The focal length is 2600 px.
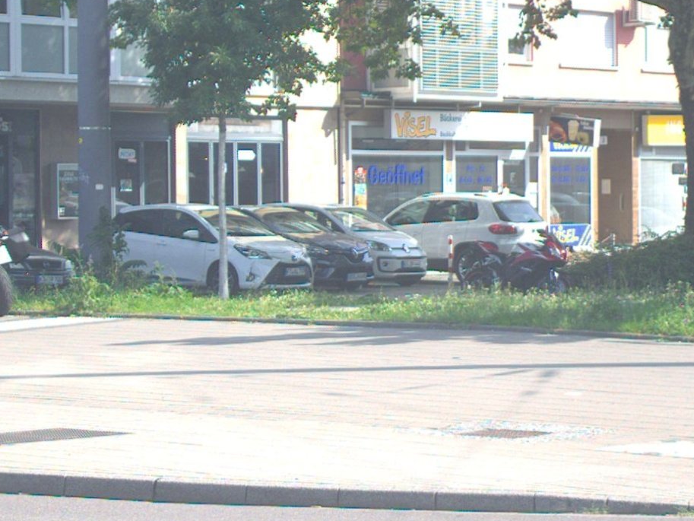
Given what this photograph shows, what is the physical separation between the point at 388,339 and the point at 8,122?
26.5 m

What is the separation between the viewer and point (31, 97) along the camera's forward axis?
151 feet

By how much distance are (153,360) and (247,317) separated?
150 inches

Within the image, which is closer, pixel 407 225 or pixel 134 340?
pixel 134 340

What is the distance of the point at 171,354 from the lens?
20615 mm

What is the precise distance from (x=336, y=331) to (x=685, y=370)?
14.4ft

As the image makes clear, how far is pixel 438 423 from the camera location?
15.0m

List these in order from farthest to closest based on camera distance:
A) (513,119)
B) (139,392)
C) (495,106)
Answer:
(513,119) → (495,106) → (139,392)

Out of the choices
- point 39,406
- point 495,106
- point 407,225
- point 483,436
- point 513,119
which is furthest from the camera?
point 513,119

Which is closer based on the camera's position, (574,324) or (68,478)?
(68,478)

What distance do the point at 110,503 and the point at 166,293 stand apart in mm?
15651

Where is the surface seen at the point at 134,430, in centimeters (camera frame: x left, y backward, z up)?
(115, -1413, -92)

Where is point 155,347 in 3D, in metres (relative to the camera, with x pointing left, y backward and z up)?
(1.56, -21.12, -0.71)

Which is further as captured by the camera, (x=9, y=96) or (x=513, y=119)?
(x=513, y=119)

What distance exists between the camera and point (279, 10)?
2984 cm

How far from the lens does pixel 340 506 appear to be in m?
11.4

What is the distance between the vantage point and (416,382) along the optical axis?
18311mm

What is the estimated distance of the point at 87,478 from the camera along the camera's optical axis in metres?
12.5

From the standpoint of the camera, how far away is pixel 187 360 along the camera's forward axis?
1998cm

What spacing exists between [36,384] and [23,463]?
429 centimetres

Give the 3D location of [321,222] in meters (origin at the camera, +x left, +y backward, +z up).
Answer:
(0.40, -41.55, 0.60)

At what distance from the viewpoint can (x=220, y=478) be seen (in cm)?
1258

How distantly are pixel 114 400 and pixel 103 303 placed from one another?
32.4ft
